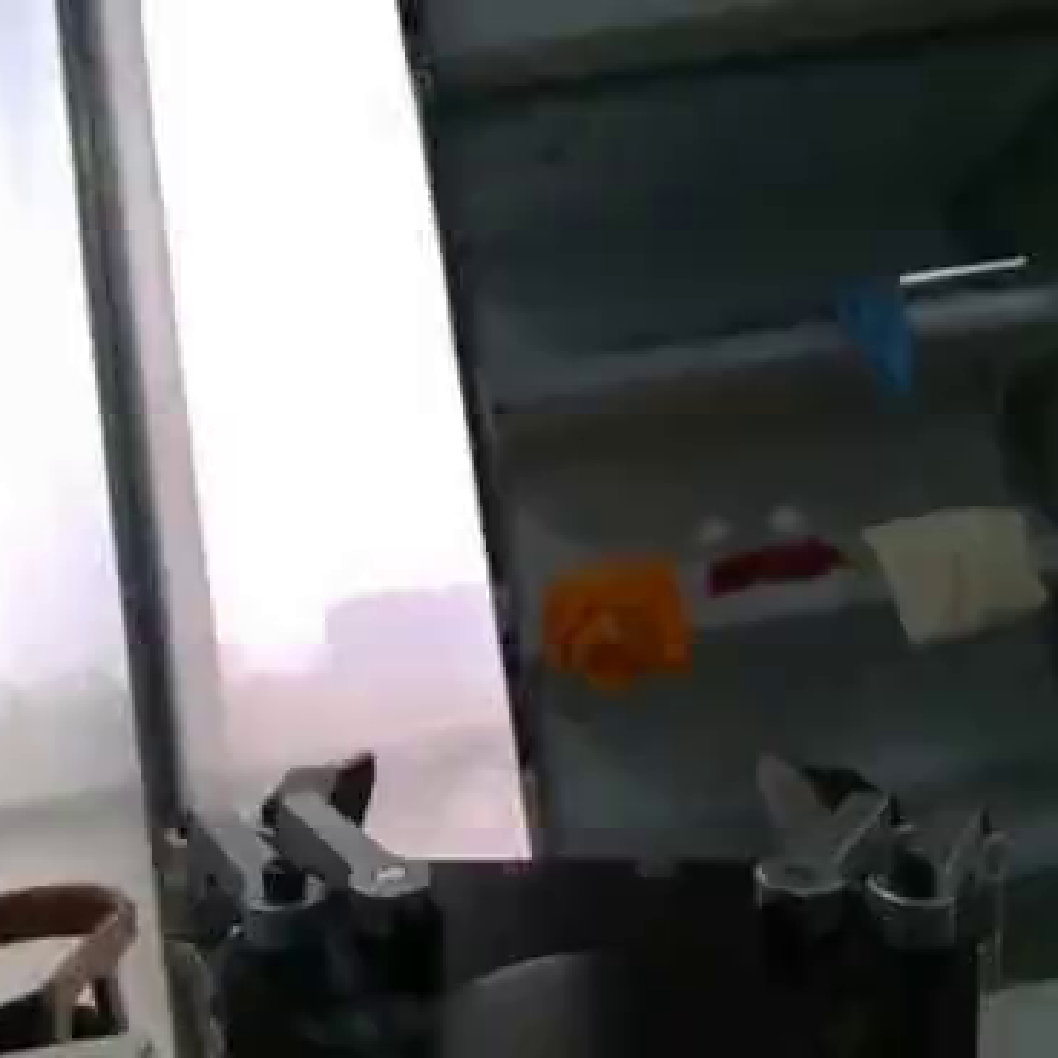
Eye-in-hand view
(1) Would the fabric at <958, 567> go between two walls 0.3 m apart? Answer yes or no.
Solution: Yes
